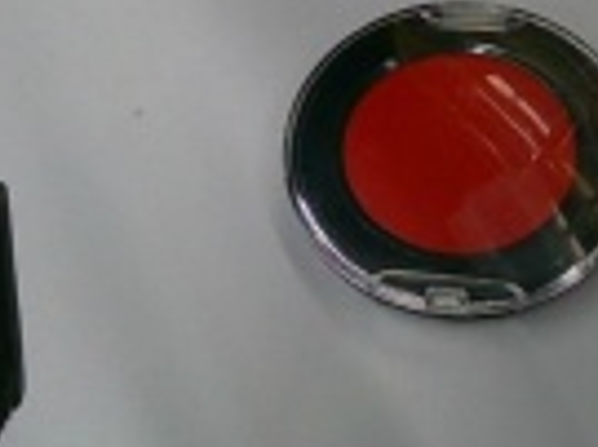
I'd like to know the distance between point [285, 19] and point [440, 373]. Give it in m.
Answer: roughly 0.080 meters
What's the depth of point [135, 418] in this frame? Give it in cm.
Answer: roughly 16.1 centimeters
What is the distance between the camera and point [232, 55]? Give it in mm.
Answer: roughly 192 millimeters
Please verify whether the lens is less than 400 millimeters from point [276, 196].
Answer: yep
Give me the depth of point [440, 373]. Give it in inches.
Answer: roughly 6.2 inches
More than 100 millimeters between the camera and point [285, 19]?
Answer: yep
